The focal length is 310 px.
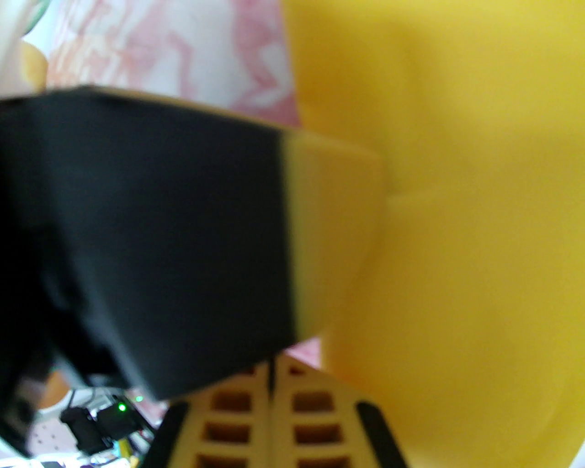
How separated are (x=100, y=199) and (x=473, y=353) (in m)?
0.088

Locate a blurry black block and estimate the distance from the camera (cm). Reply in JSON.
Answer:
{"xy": [136, 229], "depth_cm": 3.3}

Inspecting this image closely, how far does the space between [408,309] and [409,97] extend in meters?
0.055

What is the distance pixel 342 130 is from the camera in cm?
7.9

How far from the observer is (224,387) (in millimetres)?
70

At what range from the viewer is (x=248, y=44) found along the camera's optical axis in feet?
0.301

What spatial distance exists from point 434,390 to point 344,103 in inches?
3.43

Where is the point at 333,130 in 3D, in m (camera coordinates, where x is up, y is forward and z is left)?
(0.026, 0.081, -0.016)

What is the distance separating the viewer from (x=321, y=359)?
101 millimetres

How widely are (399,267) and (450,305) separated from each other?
0.059 feet

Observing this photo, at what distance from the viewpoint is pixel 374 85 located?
70 mm

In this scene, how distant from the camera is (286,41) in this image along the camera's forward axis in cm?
8.3

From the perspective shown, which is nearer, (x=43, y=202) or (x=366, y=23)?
(x=43, y=202)

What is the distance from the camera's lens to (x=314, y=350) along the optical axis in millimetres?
104

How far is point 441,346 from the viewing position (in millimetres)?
69

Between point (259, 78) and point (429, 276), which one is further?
point (259, 78)

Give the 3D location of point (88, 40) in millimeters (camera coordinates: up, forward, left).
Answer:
(168, 198, 174)

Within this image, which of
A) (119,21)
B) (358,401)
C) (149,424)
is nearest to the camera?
(358,401)
